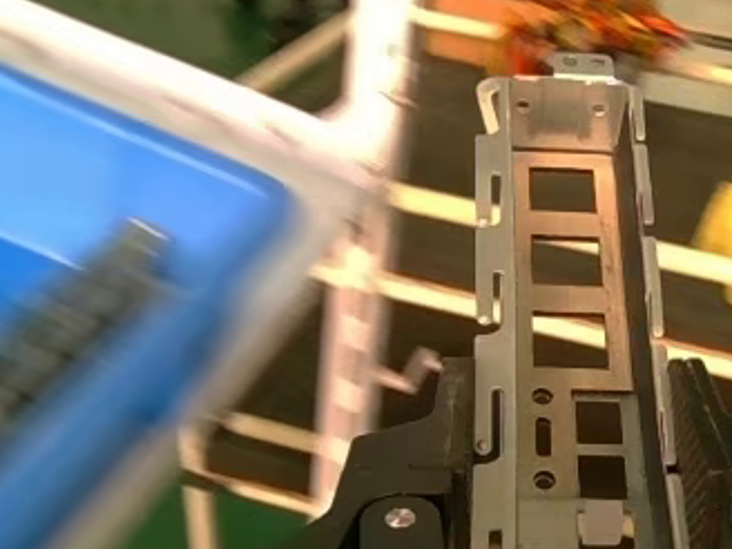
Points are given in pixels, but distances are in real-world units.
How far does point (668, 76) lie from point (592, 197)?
1.532 m

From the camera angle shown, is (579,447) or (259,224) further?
(259,224)

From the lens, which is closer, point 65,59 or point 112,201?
point 112,201

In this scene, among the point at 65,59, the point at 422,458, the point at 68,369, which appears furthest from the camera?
the point at 65,59

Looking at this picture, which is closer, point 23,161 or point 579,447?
point 579,447

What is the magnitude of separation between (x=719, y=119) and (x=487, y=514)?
151.6 centimetres

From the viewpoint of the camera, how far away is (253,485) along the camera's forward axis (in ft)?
4.342

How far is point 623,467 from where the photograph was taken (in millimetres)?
144

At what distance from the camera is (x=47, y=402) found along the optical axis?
33.2cm

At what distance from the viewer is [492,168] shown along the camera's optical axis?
0.191 m

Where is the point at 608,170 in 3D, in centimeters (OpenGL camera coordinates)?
(4.8, 2.0, -19.0)

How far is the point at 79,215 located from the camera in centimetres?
42.0

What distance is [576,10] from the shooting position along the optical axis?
1304 mm

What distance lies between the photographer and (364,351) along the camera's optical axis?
63.2 centimetres

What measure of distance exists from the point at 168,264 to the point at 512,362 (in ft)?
0.849

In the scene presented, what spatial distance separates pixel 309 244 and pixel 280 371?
1.074 meters

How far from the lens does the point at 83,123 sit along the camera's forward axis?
40.8 cm

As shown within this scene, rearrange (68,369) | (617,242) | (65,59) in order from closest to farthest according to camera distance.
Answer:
(617,242), (68,369), (65,59)

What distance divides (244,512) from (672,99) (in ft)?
3.145

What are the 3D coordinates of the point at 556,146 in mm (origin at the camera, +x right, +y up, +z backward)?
(39, 26, -195)

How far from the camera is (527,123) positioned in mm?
197

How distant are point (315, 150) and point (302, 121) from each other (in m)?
0.018

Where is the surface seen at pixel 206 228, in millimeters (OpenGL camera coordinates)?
(-61, 17, -401)
